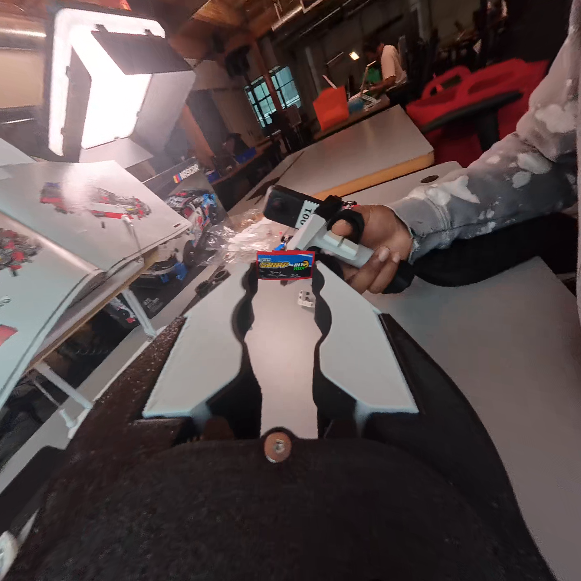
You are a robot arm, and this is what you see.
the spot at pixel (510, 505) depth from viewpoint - 5 cm.
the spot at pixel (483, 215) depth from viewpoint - 30 cm.
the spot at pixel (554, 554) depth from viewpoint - 13 cm.
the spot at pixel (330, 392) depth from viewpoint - 7 cm.
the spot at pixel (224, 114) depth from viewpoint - 463 cm.
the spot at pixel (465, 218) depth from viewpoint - 30 cm.
